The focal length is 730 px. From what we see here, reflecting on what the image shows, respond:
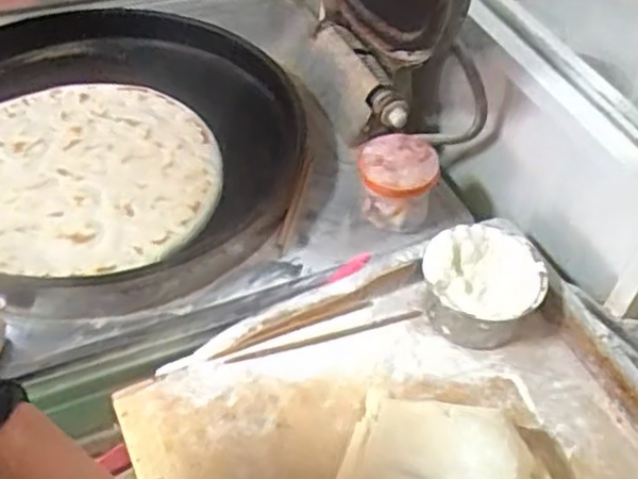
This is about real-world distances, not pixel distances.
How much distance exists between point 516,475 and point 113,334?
0.466 metres

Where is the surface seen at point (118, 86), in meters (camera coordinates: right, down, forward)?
(-0.291, -0.222, 1.058)

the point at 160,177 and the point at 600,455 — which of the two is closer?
the point at 600,455

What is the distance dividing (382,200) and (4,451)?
58.7 centimetres

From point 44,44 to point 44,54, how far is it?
33 mm

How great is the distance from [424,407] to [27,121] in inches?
27.16

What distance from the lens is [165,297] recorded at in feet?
2.840

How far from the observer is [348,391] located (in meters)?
0.793

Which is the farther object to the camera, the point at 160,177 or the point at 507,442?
the point at 160,177

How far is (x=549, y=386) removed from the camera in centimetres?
79.1

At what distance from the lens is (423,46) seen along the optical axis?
851 millimetres

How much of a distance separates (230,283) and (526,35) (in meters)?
0.461

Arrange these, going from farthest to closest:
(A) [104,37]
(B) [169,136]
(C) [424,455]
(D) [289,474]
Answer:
1. (A) [104,37]
2. (B) [169,136]
3. (D) [289,474]
4. (C) [424,455]

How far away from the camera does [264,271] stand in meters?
0.904

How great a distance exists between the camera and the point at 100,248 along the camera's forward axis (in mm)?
852

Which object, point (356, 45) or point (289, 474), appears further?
point (356, 45)

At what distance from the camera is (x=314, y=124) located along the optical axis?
3.575 ft

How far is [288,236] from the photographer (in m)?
0.955

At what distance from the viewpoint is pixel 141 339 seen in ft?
2.741

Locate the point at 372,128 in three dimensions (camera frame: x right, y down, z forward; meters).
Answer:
(0.076, -0.157, 1.032)

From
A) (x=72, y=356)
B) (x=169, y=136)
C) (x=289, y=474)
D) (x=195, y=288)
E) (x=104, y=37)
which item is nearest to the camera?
(x=289, y=474)

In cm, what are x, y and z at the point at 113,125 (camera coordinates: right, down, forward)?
(-28.3, -15.7, 100.2)

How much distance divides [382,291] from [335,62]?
0.404m
